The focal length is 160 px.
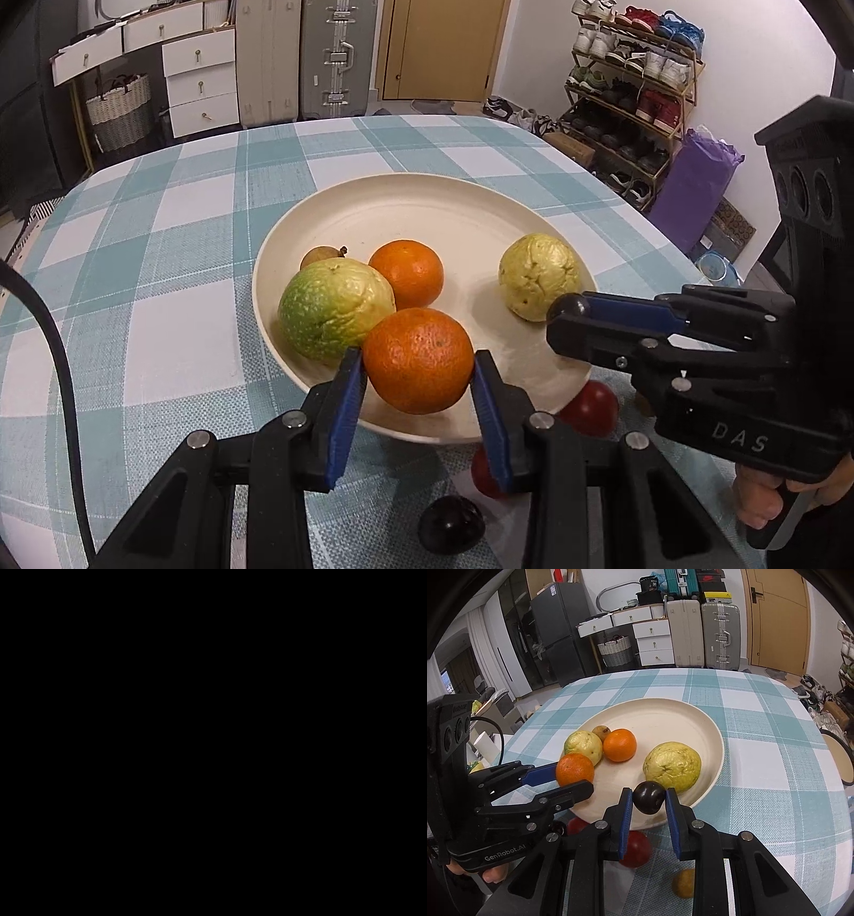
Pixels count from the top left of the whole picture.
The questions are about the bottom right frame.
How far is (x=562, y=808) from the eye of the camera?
0.110m

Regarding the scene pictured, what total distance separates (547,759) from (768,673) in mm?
2384

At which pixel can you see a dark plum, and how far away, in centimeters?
[649,797], 11.1 centimeters

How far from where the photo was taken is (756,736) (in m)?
0.191

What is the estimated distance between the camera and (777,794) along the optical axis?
130 mm

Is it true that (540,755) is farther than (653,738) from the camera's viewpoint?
Yes

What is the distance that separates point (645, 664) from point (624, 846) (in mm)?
1881

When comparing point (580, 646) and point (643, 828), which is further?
point (580, 646)

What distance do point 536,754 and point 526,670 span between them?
336.8 cm

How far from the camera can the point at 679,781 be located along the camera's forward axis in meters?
0.129

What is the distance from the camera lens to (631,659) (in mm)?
1699

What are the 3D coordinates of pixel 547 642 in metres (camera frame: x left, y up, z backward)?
(1.434, 1.588, -1.595)

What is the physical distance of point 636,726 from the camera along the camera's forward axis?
0.237 metres

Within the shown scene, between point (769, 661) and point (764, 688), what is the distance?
2.281 m

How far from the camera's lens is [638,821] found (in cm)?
13.6

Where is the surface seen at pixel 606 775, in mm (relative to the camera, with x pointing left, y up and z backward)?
(48, -26, -186)

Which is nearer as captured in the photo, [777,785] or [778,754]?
[777,785]

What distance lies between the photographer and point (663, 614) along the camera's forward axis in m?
1.193
